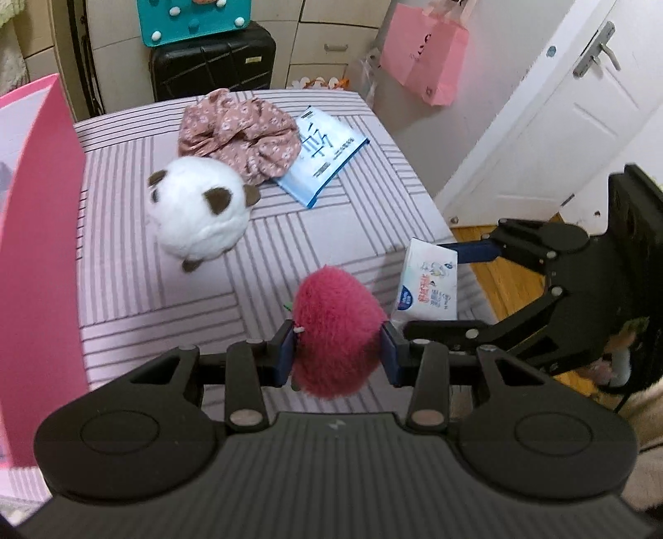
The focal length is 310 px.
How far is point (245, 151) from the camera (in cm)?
22.6
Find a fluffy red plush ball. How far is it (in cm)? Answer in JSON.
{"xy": [336, 327], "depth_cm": 13.2}
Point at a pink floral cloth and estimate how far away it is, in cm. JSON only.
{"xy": [244, 132], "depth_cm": 22.0}
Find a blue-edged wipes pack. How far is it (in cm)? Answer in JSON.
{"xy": [321, 153], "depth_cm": 29.1}
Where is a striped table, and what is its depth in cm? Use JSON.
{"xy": [165, 286], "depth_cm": 20.4}
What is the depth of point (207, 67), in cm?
64.3
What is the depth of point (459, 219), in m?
1.150
